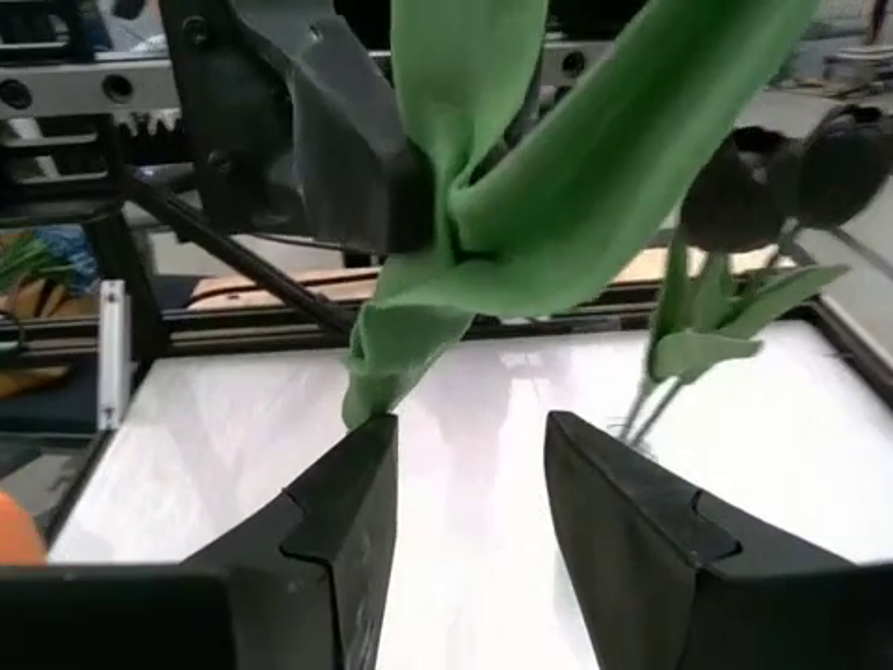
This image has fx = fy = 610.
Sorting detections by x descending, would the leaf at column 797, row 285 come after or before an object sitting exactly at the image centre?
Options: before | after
before
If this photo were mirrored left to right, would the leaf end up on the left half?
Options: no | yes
yes
